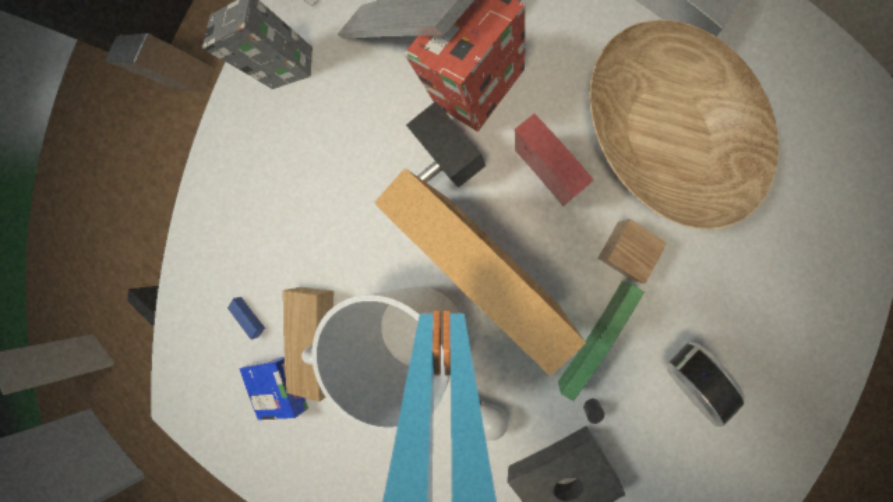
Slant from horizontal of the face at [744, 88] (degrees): 57
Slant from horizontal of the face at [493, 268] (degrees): 0
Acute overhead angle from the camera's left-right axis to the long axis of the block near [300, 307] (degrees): 87
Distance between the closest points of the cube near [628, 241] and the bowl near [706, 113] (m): 0.017
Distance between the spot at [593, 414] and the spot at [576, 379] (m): 0.047
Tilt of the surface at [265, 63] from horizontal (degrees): 90
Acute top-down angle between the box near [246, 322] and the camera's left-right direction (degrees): 43
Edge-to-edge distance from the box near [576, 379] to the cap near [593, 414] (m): 0.024
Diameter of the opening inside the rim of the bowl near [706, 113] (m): 0.193
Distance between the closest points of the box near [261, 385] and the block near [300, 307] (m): 0.005
